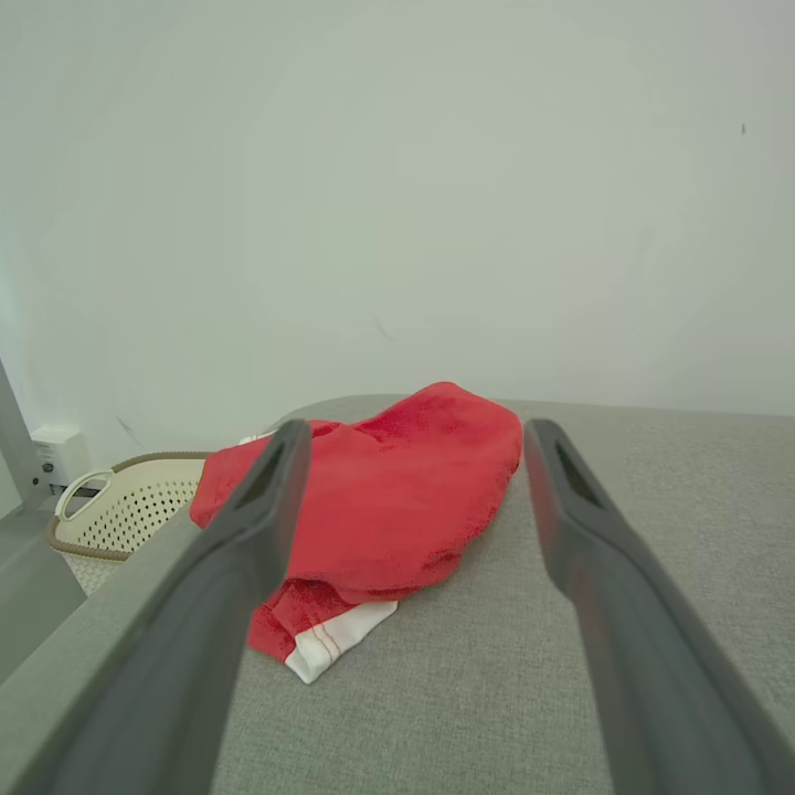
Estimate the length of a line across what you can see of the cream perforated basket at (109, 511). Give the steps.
True span ≈ 20.4 cm
Opposite edges: (63, 556), (172, 452)
Apparent span = √((172 - 63)² + (556 - 452)²) = 151 px
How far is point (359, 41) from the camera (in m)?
0.569
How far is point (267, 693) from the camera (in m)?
0.240
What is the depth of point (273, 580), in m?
0.086
